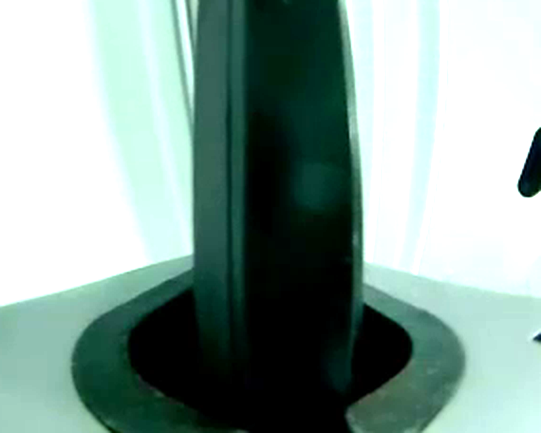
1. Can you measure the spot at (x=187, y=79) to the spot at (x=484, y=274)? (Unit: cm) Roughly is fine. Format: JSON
{"answer_cm": 256}
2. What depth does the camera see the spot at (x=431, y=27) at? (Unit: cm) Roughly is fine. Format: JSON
{"answer_cm": 64}
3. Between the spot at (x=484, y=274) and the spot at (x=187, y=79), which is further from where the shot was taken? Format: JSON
{"answer": "spot at (x=484, y=274)"}
